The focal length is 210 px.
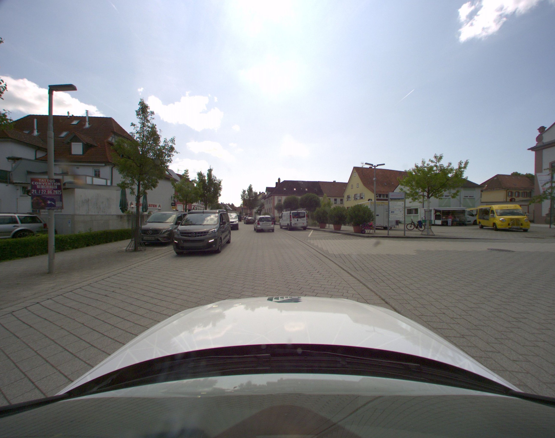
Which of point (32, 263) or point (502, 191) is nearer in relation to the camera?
point (32, 263)

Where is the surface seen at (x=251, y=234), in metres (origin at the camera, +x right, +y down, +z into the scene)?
(-2.69, 1.48, 18.36)

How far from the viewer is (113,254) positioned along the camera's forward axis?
29.1 feet

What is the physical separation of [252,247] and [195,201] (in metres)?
8.37

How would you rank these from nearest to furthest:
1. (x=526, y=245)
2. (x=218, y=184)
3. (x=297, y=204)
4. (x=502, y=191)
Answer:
1. (x=526, y=245)
2. (x=218, y=184)
3. (x=297, y=204)
4. (x=502, y=191)

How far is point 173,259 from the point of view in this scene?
26.6 feet

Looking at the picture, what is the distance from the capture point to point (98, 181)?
22233 millimetres

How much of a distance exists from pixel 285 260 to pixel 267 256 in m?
0.94

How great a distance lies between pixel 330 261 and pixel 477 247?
24.8 ft

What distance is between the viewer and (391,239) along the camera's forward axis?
12.6 m

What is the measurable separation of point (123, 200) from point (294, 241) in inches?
625

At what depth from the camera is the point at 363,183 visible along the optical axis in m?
45.3

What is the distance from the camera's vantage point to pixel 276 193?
189 feet

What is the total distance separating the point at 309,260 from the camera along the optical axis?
7.41 metres

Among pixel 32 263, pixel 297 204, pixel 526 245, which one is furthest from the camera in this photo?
pixel 297 204

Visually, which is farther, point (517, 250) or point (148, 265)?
point (517, 250)

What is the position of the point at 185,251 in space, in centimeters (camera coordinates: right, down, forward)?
(-426, 148, 919)

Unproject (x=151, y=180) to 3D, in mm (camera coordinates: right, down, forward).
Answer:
(-5991, -1680, 9539)

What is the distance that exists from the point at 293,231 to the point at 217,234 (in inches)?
448

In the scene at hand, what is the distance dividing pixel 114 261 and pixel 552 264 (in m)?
14.3

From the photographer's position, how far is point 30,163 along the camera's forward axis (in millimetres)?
20964

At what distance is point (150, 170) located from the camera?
960 cm

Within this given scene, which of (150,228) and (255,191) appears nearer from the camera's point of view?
(150,228)
